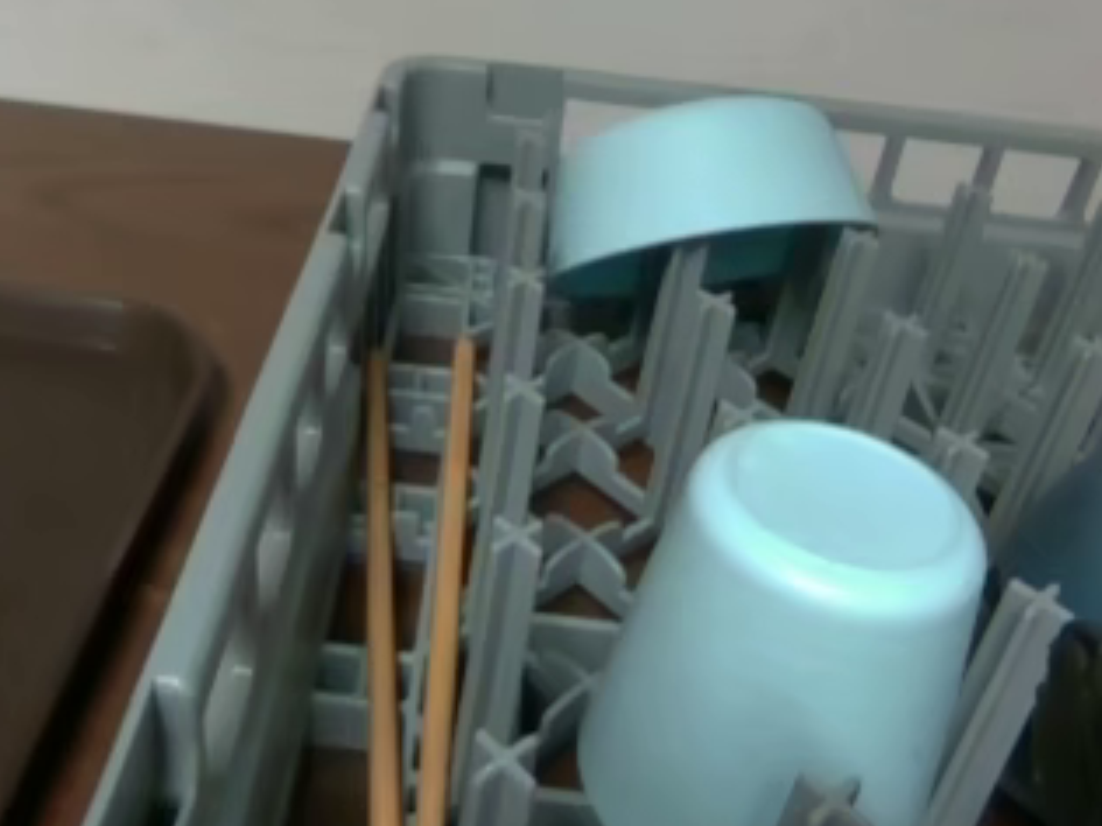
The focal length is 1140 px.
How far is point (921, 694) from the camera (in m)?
0.206
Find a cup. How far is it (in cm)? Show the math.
Location: (781, 673)
Edge pixels: (624, 629), (950, 721)
Apparent size = √((950 − 624)² + (721 − 629)²) = 339 px
True size ≈ 6.4 cm
Distance = focal length × true size / apparent size = 1140 × 6.4 / 339 = 21.5 cm
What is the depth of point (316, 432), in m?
0.282
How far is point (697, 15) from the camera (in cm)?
57.2
